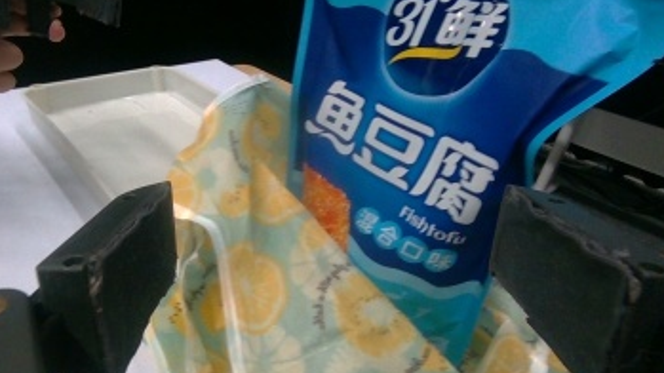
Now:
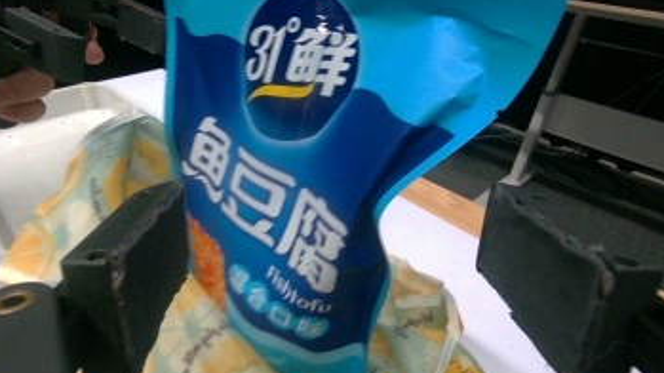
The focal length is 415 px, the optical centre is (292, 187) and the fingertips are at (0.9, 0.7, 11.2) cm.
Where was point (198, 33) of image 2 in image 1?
[340, 5]
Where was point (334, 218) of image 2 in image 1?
[483, 156]
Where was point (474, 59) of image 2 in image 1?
[630, 20]
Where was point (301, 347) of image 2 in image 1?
[425, 281]
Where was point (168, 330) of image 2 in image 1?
[300, 264]
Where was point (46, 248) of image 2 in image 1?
[194, 187]
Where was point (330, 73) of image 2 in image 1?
[477, 37]
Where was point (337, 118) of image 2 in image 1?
[485, 74]
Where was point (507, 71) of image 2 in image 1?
[663, 28]
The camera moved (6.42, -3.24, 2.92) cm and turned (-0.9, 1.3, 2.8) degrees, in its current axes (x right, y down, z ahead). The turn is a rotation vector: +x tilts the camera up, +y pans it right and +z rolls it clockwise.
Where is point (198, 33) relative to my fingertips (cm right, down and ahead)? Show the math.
In image 1: (340, 5)
Lens distortion: small
With the camera's turn undone = (340, 5) rotated by (0.9, -1.3, -2.8) degrees = (322, -4)
Parallax in x = 322 - 198 = 124 px
Pixels from centre = 322 - 292 = 30 px
Depth = (focal length * move right - pixels from centre * move ahead) / parallax = (415 * 6.42 - 30 * 2.92) / 124 = (2664.3 - 87.6) / 124 = 2576.7 / 124 = 20.8 cm
Right of the camera = (x - centre x) * depth / focal length = (198 - 292) * 20.8 / 415 = -4.7 cm
Down from the camera = (y - centre y) * depth / focal length = (33 - 187) * 20.8 / 415 = -7.7 cm
Offset = (right, down, depth) - fingertips = (-4.7, -7.7, 20.8) - (0.9, 0.7, 11.2) = (-5.6, -8.4, 9.6) cm
Between the fingers? no
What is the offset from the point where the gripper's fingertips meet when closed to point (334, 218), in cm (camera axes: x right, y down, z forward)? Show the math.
In image 1: (483, 156)
Lens distortion: small
With the camera's turn undone = (483, 156) rotated by (0.9, -1.3, -2.8) degrees = (470, 141)
Parallax in x = 470 - 334 = 136 px
Pixels from centre = 470 - 292 = 178 px
Depth = (focal length * move right - pixels from centre * move ahead) / parallax = (415 * 6.42 - 178 * 2.92) / 136 = (2664.3 - 519.76) / 136 = 2144.54 / 136 = 15.8 cm
Right of the camera = (x - centre x) * depth / focal length = (334 - 292) * 15.8 / 415 = 1.6 cm
Down from the camera = (y - centre y) * depth / focal length = (218 - 187) * 15.8 / 415 = 1.2 cm
Offset = (right, down, depth) - fingertips = (1.6, 1.2, 15.8) - (0.9, 0.7, 11.2) = (0.7, 0.5, 4.6) cm
Between the fingers? no
